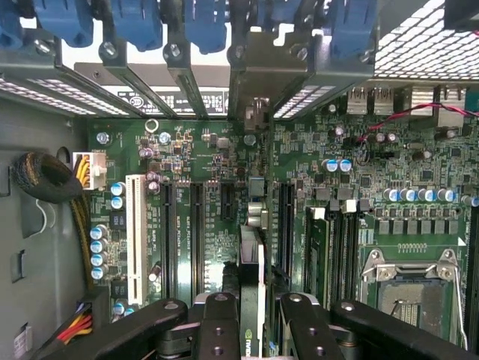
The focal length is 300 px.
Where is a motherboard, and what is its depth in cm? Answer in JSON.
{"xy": [370, 217], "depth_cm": 21.2}
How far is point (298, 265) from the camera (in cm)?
21.1
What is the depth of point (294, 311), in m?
0.097
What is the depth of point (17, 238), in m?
0.144
